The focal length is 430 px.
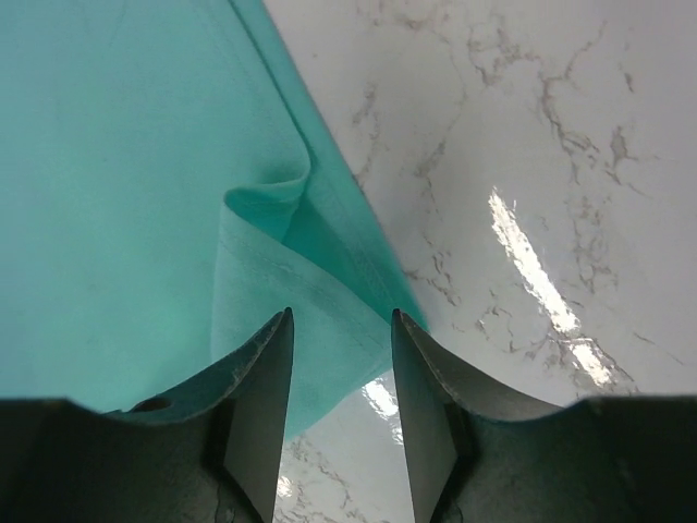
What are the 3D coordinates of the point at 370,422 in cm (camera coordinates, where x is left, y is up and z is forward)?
(-1.1, -7.3, 19.4)

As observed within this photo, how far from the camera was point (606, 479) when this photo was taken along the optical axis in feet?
0.11

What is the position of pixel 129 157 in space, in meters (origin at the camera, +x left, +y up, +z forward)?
(0.100, 0.048, 0.194)

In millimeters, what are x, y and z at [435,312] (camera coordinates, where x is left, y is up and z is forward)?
(-37, -21, 178)

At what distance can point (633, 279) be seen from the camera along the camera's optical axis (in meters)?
0.16

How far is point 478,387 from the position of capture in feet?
0.27

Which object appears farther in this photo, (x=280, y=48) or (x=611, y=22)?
(x=280, y=48)

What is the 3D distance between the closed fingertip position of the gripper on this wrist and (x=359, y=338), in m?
0.04

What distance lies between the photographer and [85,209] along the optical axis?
20.5 centimetres

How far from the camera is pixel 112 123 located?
7.58 inches

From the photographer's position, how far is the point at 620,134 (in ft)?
0.49

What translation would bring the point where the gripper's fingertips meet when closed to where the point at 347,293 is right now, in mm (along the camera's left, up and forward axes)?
(-3, 8, 30)

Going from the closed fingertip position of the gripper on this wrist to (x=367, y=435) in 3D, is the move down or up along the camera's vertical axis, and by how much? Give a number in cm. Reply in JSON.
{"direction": "down", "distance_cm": 5.9}

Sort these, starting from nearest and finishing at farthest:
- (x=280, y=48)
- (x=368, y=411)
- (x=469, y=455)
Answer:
(x=469, y=455) < (x=280, y=48) < (x=368, y=411)

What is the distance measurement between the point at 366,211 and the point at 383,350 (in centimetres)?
5.9

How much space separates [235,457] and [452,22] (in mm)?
157

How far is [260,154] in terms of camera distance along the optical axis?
180 millimetres

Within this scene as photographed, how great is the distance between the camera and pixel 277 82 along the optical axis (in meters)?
0.17

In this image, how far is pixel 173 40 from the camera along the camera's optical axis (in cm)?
17.9

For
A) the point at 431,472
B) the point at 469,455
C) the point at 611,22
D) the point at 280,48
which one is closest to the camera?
the point at 469,455

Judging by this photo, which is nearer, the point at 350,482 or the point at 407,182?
the point at 407,182

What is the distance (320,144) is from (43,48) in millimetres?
139

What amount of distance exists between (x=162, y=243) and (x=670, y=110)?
0.21 metres

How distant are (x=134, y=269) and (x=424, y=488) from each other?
0.17 m

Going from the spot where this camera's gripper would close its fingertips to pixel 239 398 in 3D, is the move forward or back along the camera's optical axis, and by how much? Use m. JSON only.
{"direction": "back", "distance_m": 0.071}

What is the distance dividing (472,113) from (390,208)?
4.7 cm

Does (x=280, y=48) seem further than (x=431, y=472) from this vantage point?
Yes
